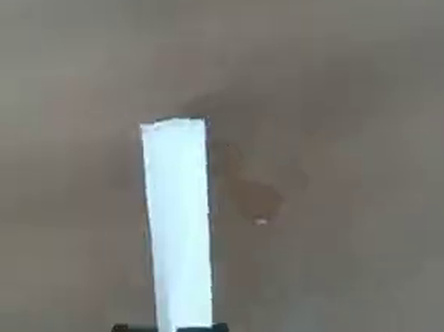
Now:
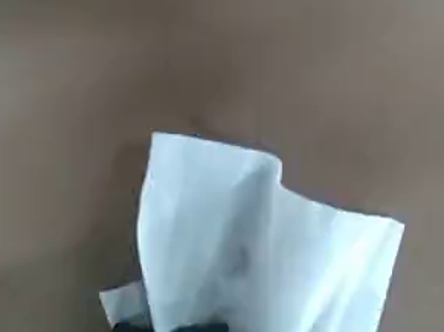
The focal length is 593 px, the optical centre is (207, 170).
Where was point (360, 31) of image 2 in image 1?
[294, 23]
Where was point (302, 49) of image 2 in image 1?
[261, 31]
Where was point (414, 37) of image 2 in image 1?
[324, 29]
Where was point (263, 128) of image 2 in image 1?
[237, 73]
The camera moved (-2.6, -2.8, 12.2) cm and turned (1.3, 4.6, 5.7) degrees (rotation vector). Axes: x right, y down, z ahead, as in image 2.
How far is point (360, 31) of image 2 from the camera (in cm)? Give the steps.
Same point in image 1: (294, 23)
Lens distortion: small
Corrected for the turn = (294, 23) rotated by (-1.3, -4.6, -5.7) degrees = (231, 33)
Parallax in x = 231 - 360 = -129 px
Pixels from centre = 231 - 207 = 24 px
Depth = (focal length * move right - pixels from centre * move ahead) / parallax = (593 * (-2.6) - 24 * 12.2) / (-129) = (-1541.8 - 292.8) / (-129) = -1834.6 / (-129) = 14.2 cm
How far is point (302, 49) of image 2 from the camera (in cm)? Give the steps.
Same point in image 1: (261, 31)
Lens distortion: small
Corrected for the turn = (261, 31) rotated by (-1.3, -4.6, -5.7) degrees = (200, 43)
Parallax in x = 200 - 302 = -102 px
Pixels from centre = 200 - 207 = -7 px
Depth = (focal length * move right - pixels from centre * move ahead) / parallax = (593 * (-2.6) - (-7) * 12.2) / (-102) = (-1541.8 - (-85.4)) / (-102) = -1456.4 / (-102) = 14.3 cm
